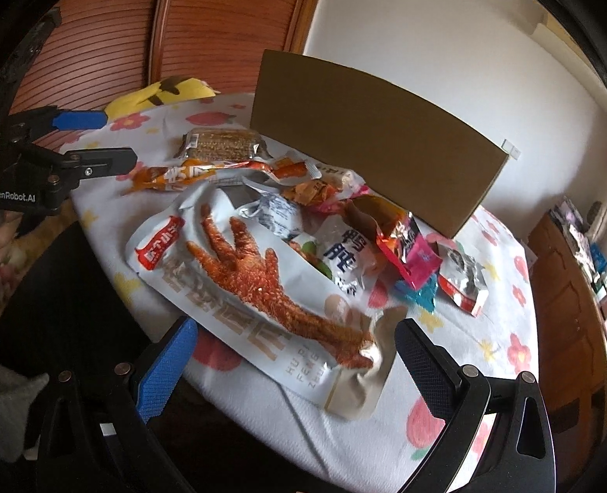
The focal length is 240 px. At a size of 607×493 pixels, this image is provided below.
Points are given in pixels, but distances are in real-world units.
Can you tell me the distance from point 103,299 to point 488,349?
0.278 m

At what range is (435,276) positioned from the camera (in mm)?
161

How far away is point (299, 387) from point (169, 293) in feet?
0.269

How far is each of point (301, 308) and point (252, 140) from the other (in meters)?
0.190

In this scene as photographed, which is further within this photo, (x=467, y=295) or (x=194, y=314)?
(x=467, y=295)

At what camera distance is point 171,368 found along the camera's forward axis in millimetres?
74

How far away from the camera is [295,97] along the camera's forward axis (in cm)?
23.9

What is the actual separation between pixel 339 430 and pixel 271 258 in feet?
0.317

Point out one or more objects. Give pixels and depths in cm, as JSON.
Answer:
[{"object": "big chicken-foot pouch", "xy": [264, 287], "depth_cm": 11.8}]

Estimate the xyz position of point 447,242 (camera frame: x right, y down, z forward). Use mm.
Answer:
(160, -5, 233)

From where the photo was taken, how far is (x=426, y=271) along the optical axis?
0.149m

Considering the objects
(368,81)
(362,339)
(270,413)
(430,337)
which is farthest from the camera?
(368,81)

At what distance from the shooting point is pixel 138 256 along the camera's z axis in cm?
11.5

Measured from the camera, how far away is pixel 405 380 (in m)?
0.115

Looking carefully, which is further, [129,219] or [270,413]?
[129,219]

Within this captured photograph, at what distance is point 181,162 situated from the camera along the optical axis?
0.673 feet

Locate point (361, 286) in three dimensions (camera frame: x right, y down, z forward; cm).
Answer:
(3.7, 2.5, 14.9)

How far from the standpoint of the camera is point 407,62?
131.4 cm
